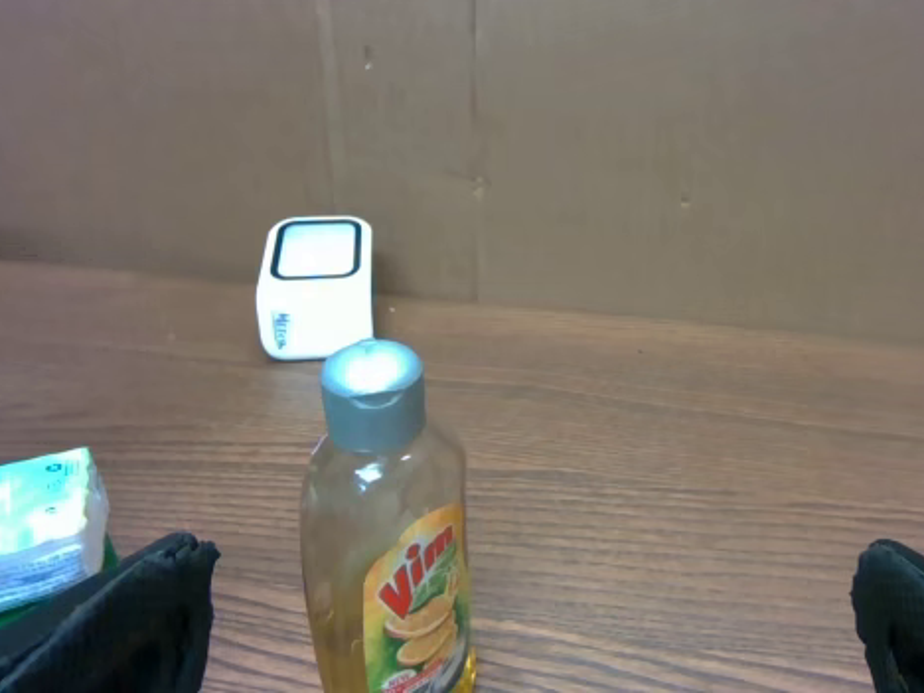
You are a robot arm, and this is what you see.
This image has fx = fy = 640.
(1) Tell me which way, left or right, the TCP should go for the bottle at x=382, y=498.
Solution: left
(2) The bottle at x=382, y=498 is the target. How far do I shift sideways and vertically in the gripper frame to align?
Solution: left: 5.2 centimetres and down: 5.7 centimetres
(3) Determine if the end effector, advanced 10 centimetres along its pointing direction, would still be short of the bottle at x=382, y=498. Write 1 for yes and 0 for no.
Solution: 0
